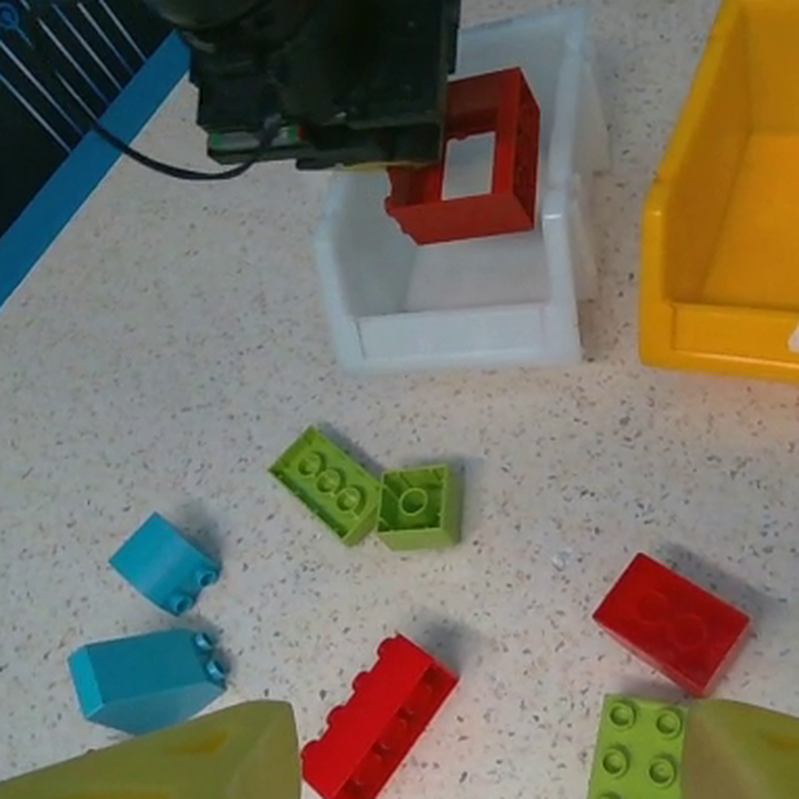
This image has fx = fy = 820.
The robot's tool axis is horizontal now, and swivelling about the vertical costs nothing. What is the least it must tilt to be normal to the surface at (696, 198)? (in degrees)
3°

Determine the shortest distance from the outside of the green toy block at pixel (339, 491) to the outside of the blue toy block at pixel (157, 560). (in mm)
48 mm

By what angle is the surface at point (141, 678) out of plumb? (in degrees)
39°

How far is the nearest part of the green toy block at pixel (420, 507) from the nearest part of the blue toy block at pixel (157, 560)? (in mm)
90 mm

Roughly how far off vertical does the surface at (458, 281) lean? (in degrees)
89°

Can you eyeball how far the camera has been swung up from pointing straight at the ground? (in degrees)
41°

